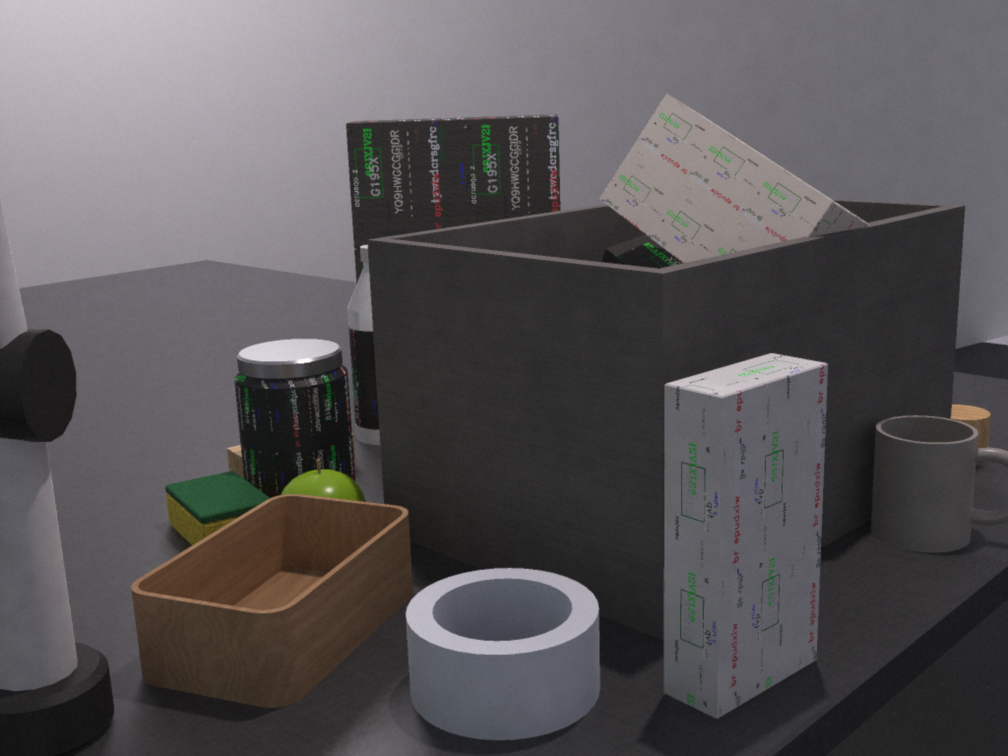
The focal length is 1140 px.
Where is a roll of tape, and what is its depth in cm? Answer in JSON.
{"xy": [503, 671], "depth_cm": 57.2}
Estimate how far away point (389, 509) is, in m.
0.752
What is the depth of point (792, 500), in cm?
60.5
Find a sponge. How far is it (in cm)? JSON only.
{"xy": [210, 503], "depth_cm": 83.6}
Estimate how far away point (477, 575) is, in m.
0.662
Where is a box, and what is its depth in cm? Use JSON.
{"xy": [742, 528], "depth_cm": 57.9}
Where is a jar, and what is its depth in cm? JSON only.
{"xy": [292, 411], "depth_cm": 87.4}
